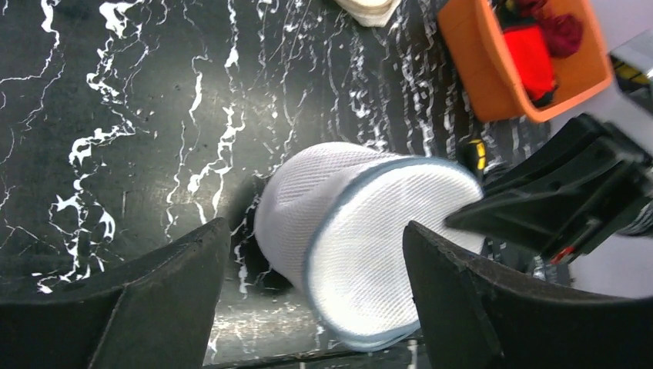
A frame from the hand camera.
Q: please estimate depth for the bag seen at x=361, y=238
A: 24.3 cm.
Q: Is the bag seen at x=361, y=238 located on the left relative to the gripper in this image? Write 1 for yes and 0 for no.
A: 0
